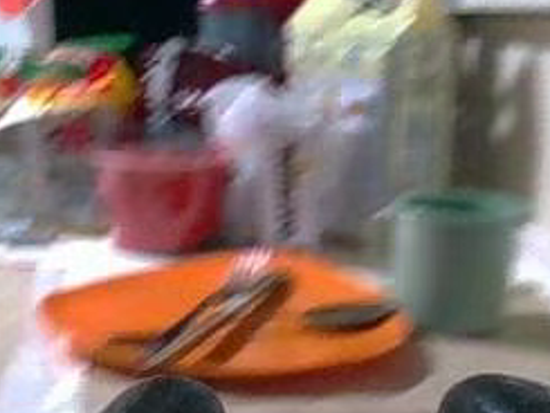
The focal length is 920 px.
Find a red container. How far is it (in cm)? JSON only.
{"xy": [169, 216], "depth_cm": 76.6}
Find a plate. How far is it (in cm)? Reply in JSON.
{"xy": [158, 301], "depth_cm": 62.2}
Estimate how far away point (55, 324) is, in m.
0.561
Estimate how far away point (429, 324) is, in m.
0.581
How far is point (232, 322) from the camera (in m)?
0.586
